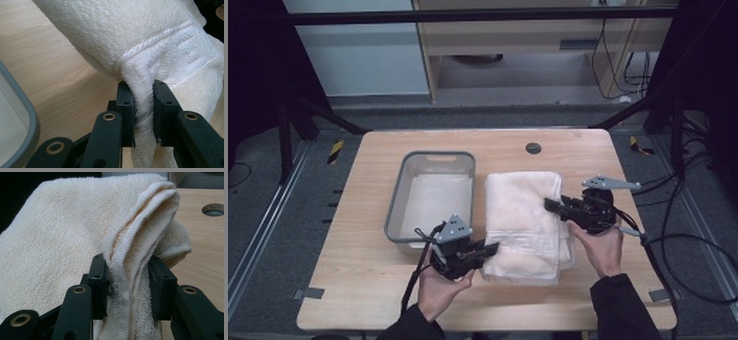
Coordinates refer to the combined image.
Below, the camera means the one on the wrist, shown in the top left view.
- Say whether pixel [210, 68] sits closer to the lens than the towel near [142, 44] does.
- Nope
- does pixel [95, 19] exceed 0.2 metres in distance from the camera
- Nope
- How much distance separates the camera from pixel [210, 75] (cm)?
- About 12.1 centimetres
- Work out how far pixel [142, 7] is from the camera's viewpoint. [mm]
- About 92 millimetres
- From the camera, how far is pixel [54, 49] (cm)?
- About 30.2 centimetres
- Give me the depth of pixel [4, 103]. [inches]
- About 8.5 inches
